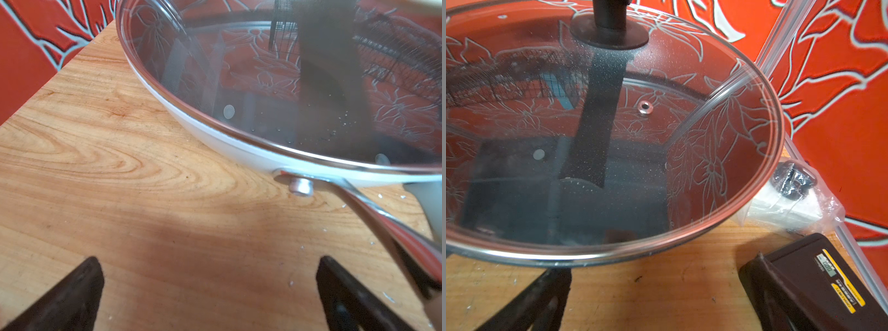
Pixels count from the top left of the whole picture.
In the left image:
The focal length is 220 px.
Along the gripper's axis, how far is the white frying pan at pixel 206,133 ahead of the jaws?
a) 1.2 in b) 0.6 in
a
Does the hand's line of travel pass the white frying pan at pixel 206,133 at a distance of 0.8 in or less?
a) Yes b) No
b
